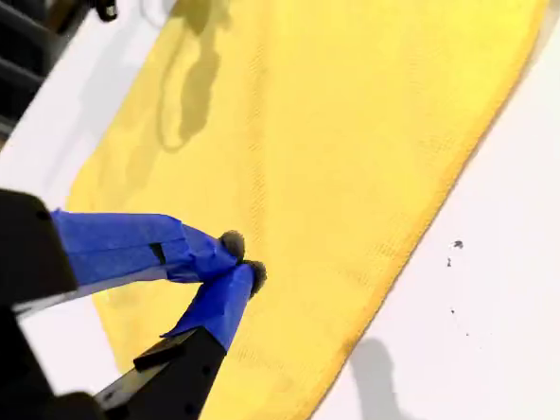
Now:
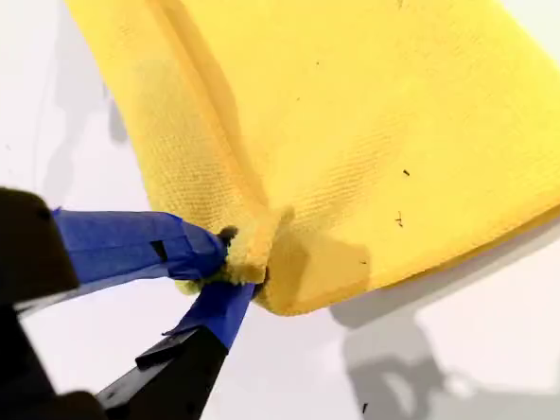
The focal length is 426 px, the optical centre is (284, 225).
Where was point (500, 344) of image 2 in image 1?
out of view
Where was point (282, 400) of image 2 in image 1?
out of view
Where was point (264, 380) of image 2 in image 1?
out of view
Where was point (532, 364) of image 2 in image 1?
out of view
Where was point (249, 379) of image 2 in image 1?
out of view
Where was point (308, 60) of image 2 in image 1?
hidden
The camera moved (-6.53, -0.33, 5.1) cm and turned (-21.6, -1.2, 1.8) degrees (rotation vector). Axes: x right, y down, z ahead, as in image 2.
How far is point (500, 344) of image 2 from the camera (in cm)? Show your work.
Match in image 1: out of view, so can't triangulate
Depth by eye ≈ 16.4 cm
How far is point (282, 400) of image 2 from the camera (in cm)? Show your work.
Match in image 1: out of view, so can't triangulate
Depth by eye ≈ 20.8 cm
